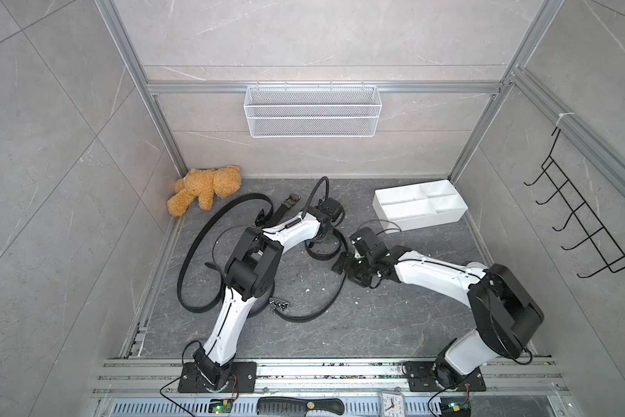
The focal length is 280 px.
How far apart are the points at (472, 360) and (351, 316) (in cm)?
35.0
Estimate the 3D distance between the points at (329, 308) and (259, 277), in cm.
39.0
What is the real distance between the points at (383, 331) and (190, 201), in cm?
84.6
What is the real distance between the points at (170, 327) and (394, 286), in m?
0.710
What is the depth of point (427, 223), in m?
1.090
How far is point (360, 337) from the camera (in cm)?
82.1
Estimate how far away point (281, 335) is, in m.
0.824
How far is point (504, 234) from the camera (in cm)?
97.8
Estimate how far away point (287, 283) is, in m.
0.927
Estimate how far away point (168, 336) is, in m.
0.825
